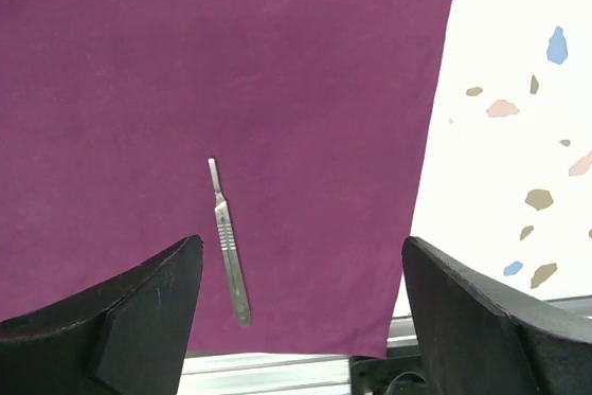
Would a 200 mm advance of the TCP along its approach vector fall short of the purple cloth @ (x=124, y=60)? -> no
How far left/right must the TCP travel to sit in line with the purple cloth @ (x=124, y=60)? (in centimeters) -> left 9.8 cm
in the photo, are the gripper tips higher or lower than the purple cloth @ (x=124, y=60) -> lower
